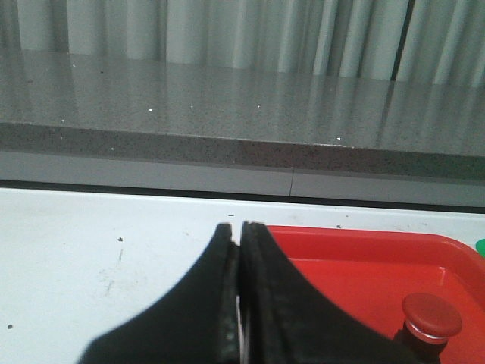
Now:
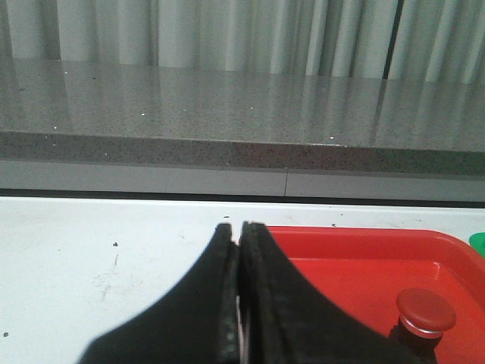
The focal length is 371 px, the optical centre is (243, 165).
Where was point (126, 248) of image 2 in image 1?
[131, 243]
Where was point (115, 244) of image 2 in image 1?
[120, 239]
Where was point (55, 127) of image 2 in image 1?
[63, 120]
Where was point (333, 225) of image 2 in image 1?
[338, 227]
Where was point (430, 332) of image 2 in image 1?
[435, 337]
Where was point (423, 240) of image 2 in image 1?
[429, 245]
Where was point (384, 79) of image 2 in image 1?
[392, 80]
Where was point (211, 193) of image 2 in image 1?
[216, 191]
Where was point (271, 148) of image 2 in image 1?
[278, 147]
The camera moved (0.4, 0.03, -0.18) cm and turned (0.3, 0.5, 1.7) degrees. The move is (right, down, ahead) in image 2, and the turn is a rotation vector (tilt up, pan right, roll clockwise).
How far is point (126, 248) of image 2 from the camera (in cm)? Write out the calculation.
Match in image 1: (131, 243)
Lens distortion: small
With the camera's turn undone = (131, 243) rotated by (-0.3, -0.5, -1.7) degrees = (130, 249)
Shift in x = 130 - 126 = 4 px, too small to triangulate
Depth by eye ≈ 43.5 cm
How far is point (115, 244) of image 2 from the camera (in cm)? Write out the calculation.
Match in image 1: (120, 239)
Lens distortion: small
With the camera's turn undone = (120, 239) rotated by (-0.3, -0.5, -1.7) degrees = (119, 245)
Shift in x = 119 - 115 = 4 px, too small to triangulate
Depth by eye ≈ 44.2 cm
